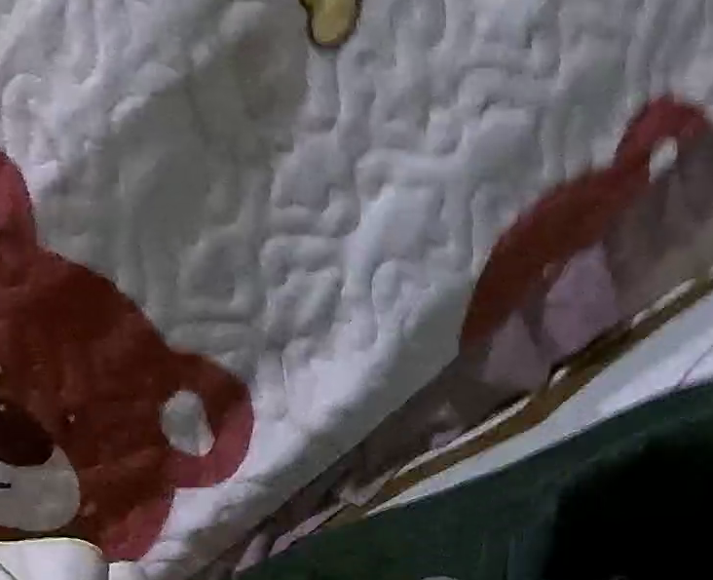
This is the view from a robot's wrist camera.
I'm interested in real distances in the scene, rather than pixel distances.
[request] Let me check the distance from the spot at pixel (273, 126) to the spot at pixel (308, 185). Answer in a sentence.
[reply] In the real scene, the spot at pixel (273, 126) and the spot at pixel (308, 185) are separated by 36 mm, point to point.
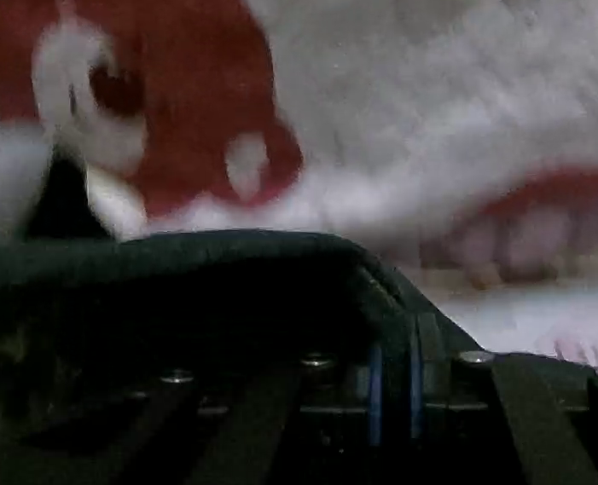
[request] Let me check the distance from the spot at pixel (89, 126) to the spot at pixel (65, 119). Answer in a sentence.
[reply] In the real scene, the spot at pixel (89, 126) and the spot at pixel (65, 119) are separated by 18 mm, point to point.
